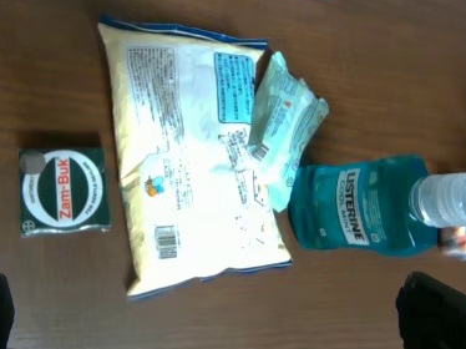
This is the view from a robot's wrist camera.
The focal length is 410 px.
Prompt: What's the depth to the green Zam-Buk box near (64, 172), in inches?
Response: That's 11.5 in.

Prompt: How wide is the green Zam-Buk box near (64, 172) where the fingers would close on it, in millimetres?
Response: 58 mm, roughly.

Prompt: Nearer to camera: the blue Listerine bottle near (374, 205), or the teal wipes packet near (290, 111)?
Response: The blue Listerine bottle is nearer the lens.

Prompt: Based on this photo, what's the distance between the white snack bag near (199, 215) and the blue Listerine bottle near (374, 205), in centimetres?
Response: Just about 12.6 cm.

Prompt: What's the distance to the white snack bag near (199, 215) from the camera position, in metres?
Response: 0.305 m from the camera.

